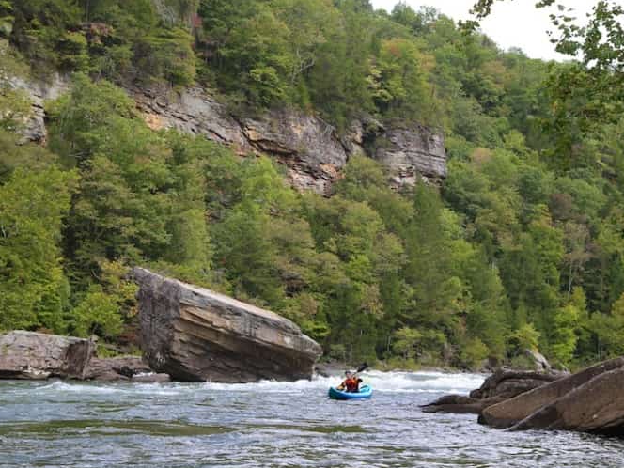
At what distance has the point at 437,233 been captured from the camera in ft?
250

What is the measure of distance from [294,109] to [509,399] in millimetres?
63895

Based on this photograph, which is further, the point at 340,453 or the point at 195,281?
the point at 195,281

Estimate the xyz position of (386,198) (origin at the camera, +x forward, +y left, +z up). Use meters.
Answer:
(76.96, -6.93, 3.27)

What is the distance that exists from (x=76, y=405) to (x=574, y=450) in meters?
11.9

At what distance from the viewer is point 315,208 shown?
7020cm

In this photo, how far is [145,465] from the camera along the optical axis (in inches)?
405

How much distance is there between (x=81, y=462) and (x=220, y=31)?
71624 millimetres

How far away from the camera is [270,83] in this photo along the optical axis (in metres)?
76.9

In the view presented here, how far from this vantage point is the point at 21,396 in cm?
2183

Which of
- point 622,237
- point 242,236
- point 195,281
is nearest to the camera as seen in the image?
point 622,237

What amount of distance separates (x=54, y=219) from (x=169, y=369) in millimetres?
13158

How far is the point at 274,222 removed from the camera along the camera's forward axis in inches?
2436

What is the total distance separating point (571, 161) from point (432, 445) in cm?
573

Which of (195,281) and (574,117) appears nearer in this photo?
(574,117)

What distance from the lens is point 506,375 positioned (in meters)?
23.6

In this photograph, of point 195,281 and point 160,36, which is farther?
point 160,36

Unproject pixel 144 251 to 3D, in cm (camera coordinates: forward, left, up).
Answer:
(5049, 1044, -108)

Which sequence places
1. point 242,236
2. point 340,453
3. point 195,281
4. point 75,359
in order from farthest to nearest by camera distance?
point 242,236
point 195,281
point 75,359
point 340,453

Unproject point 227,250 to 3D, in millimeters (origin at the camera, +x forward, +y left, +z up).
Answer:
(58261, 6018, -1176)

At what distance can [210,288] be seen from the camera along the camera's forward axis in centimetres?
4918

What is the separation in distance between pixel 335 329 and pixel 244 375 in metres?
30.5

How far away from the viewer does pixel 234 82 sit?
76.1 meters
